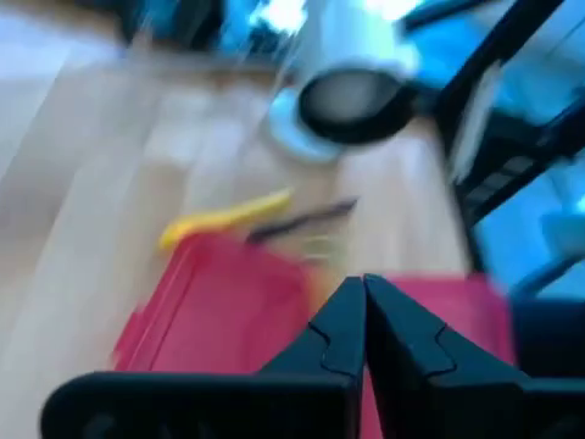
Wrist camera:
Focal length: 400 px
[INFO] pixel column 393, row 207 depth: 0.47 m
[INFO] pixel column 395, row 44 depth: 0.34 m
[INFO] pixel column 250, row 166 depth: 0.43 m
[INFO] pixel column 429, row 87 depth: 0.59 m
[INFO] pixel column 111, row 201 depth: 0.35 m
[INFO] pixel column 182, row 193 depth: 0.38 m
